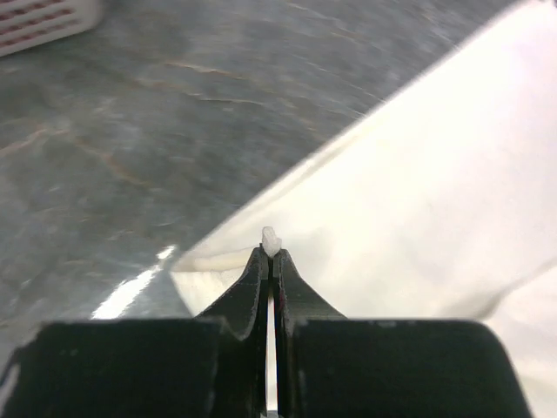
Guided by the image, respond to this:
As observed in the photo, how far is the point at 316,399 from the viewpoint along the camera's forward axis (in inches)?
1.22

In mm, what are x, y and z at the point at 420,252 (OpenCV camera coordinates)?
(101, 30, 239)

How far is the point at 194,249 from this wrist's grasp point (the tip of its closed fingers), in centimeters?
9.5

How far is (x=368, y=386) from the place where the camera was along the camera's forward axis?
30 mm

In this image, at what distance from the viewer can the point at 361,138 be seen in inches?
9.88

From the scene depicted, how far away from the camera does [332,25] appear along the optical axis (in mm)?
268

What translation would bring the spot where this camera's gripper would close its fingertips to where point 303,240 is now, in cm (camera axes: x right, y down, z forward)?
(2.0, 0.1, 8.5)

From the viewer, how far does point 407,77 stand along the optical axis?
0.265m

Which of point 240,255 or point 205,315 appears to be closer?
point 205,315

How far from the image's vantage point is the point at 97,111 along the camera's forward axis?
0.239 meters

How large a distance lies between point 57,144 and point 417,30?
28.7cm

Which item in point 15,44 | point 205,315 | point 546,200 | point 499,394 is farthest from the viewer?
point 546,200

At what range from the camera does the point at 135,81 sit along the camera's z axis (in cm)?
24.5

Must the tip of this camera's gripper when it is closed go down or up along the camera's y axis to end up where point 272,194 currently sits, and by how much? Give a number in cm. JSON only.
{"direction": "up", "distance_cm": 3.1}

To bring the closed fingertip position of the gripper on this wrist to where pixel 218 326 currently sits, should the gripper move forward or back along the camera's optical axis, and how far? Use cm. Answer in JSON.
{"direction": "back", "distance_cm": 11.3}

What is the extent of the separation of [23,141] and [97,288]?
114mm

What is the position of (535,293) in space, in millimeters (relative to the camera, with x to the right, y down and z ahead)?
(184, 60, 240)

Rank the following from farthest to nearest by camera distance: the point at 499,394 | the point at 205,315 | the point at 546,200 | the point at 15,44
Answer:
the point at 546,200 > the point at 15,44 > the point at 205,315 > the point at 499,394

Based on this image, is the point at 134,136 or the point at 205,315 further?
the point at 134,136

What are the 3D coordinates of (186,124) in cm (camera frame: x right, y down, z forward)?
(-6.5, -6.1, 24.3)

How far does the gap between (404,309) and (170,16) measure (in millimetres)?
275

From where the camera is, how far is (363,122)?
9.99 inches

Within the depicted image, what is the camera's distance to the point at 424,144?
0.834 ft

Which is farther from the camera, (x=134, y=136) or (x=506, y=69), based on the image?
(x=506, y=69)

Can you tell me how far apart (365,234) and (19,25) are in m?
0.258

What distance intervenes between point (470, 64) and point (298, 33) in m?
0.139
